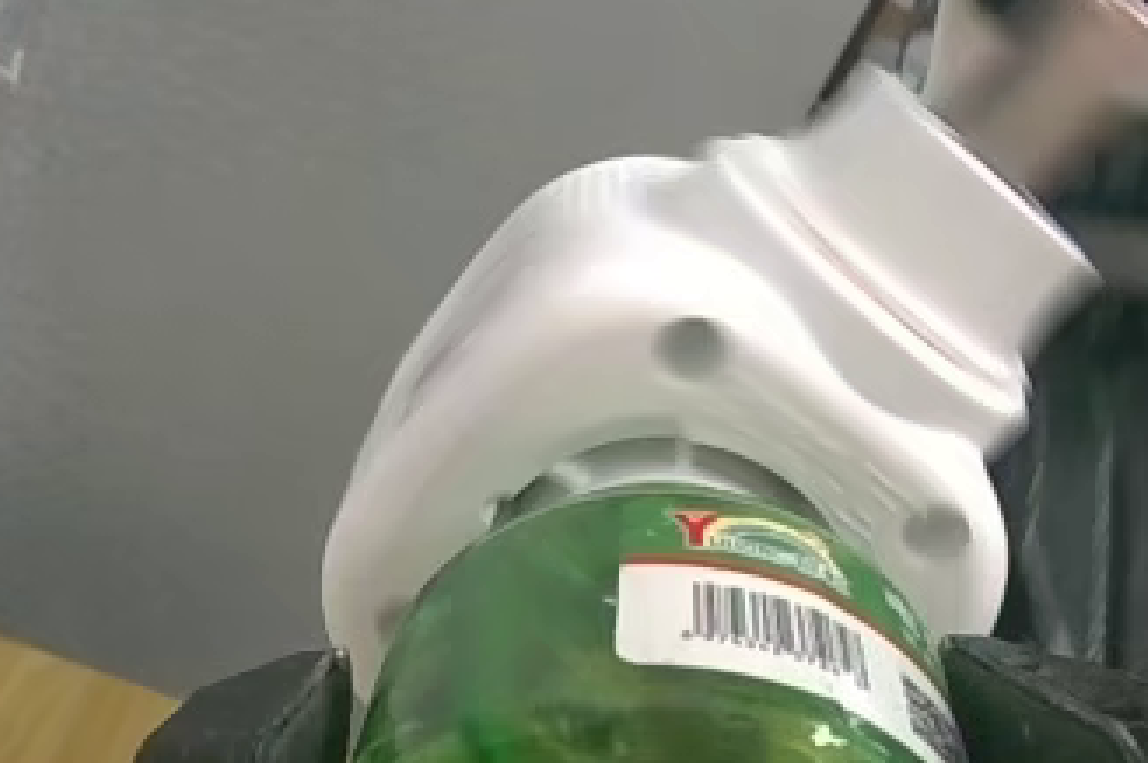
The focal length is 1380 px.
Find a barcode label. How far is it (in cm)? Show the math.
Location: (687, 610)
Edge pixels: (619, 584), (955, 725)
Size in the image = √((955 − 619)² + (725 − 584)²) = 364 px
Real size ≈ 2.3 cm
Depth = focal length × real size ÷ size in the image = 1380 × 2.3 ÷ 364 = 8.7 cm
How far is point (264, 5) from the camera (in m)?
0.66
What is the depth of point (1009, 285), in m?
0.12
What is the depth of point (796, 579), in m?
0.09
